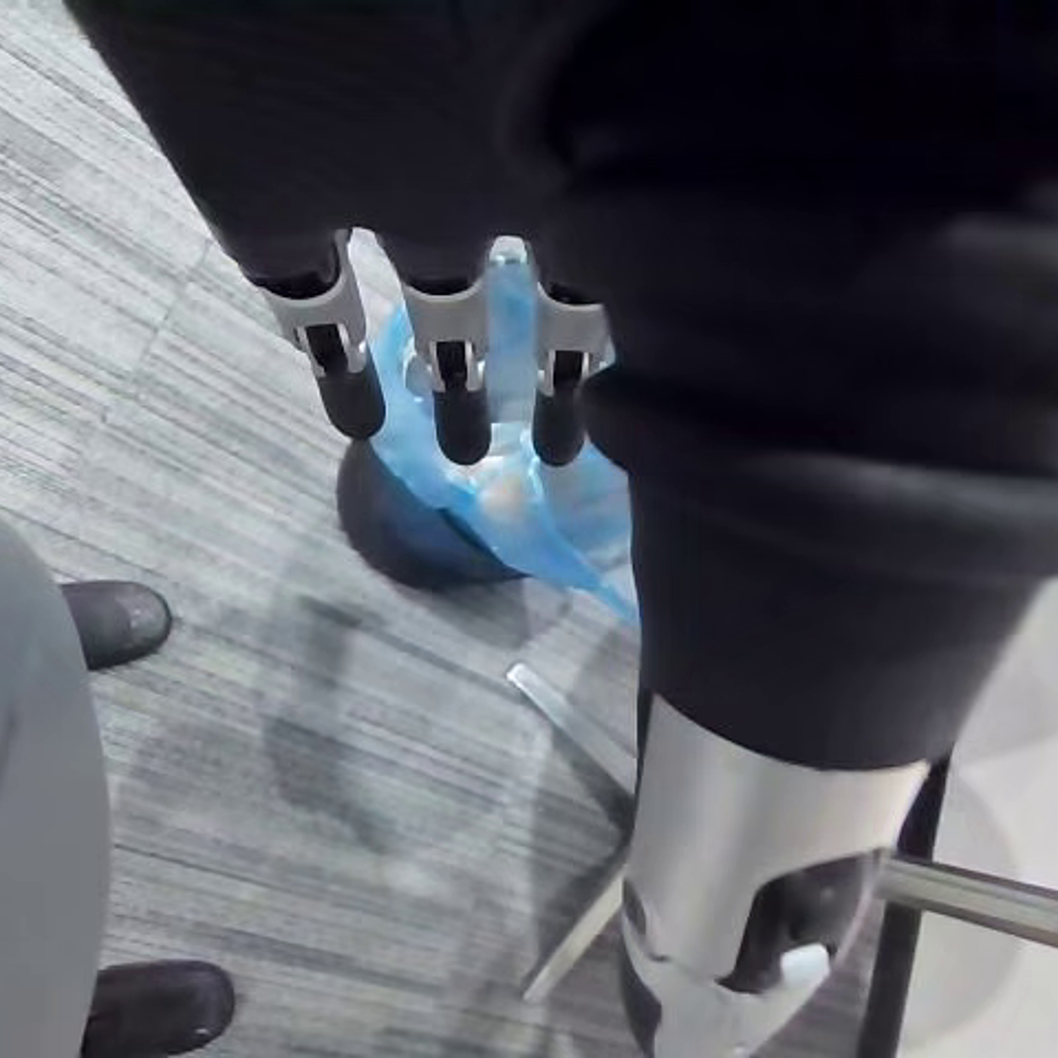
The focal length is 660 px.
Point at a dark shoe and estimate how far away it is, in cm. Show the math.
Position in the image: (120, 618)
Endpoints: (110, 583), (136, 660)
Apparent size = sqrt((136 - 110)^2 + (660 - 583)^2) = 81 px
Physical size: about 6.1 cm
Depth = focal length * physical size / apparent size = 660 * 6.1 / 81 = 49.7 cm
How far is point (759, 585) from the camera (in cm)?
6.4
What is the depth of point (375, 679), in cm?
60.5
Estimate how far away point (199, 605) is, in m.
0.537
